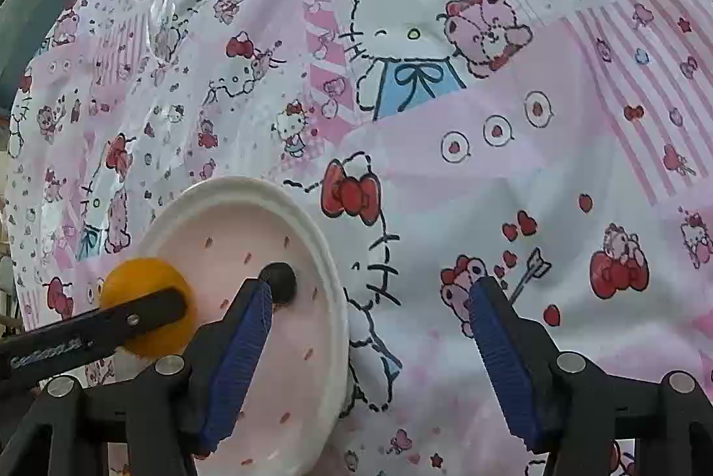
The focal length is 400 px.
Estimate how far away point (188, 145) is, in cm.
28.9
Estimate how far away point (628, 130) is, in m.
0.154
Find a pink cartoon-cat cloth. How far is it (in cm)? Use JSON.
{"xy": [516, 75], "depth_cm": 18.6}
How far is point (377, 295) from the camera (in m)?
0.186
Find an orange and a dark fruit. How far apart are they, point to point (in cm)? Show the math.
Orange: at (142, 279), depth: about 19.8 cm
Dark fruit: at (282, 279), depth: about 21.3 cm
Difference across the image: about 8.1 cm
Depth difference = 21.3 - 19.8 = 1.5 cm
Distance = sqrt(difference across the image^2 + depth difference^2) = sqrt(8.1^2 + 1.5^2) = 8.2 cm
